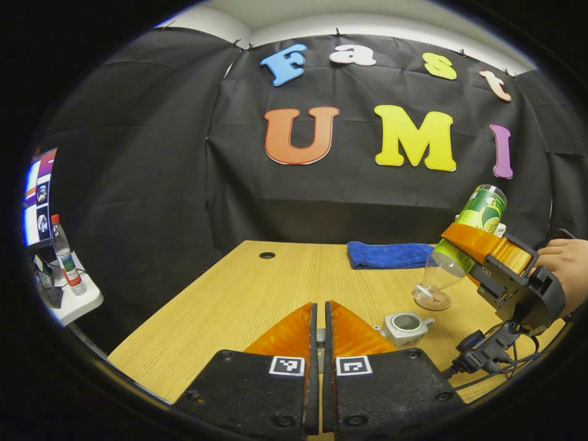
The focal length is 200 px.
I'd like the distance from the camera to the surface at 332,170. Report lengths in millimeters.
Answer: 688 mm
Depth of the surface at 266,95 from the viewer? Report lengths in millimeters.
Answer: 738 mm
How far away from the viewer does the surface at 462,196 sit? Report lengths in millimeters.
Answer: 540 mm
Depth of the surface at 301,79 from the viewer? Report lengths in millimeters.
Answer: 684 mm
Camera-to-surface at 249,150 range? Report lengths in millimeters.
Answer: 755 mm
Work out how far the surface at 204,190 is from the camera's viewpoint. Report lengths in millimeters.
Answer: 779 mm
Let me check the distance from the surface at 249,150 to the surface at 332,170. Report lengths in millimeters.
Answer: 356 mm
